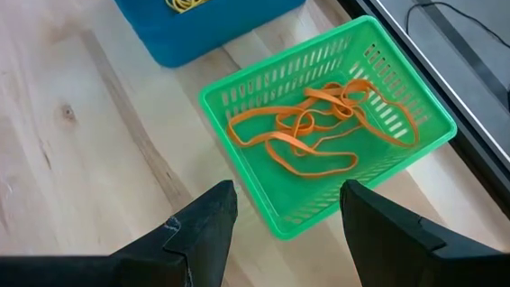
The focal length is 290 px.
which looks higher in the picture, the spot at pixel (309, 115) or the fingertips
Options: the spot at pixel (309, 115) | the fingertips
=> the spot at pixel (309, 115)
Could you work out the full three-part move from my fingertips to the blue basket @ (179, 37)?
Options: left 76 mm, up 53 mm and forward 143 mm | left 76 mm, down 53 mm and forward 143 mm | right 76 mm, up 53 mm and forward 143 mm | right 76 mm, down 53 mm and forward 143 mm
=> left 76 mm, up 53 mm and forward 143 mm
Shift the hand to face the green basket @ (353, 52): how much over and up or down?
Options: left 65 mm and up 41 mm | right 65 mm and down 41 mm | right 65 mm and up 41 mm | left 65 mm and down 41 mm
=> right 65 mm and up 41 mm
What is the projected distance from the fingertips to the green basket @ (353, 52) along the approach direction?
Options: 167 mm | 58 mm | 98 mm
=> 167 mm
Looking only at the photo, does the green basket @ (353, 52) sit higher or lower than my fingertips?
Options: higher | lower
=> higher
